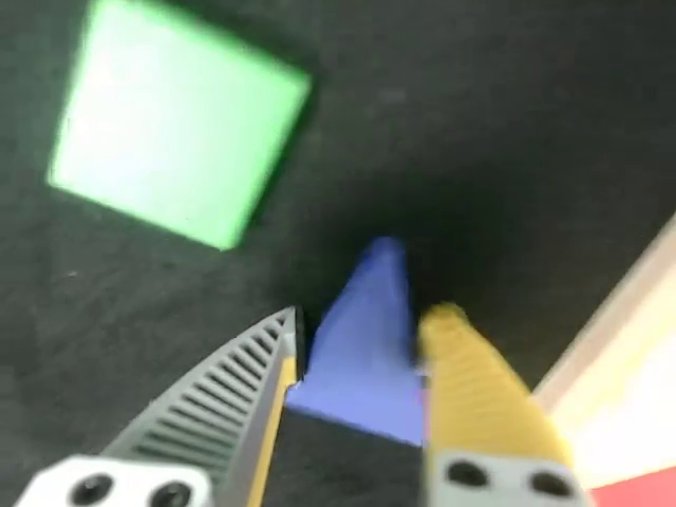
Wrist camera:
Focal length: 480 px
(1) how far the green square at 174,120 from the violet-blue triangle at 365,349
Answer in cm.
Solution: approximately 6.3 cm
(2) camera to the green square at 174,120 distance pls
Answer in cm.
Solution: approximately 7.8 cm
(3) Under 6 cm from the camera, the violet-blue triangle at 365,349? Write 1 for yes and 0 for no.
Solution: 0
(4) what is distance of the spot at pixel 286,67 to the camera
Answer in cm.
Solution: approximately 8.1 cm
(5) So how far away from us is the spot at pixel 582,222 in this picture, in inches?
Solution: approximately 3.8 in
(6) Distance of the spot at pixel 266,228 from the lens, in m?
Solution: approximately 0.097 m
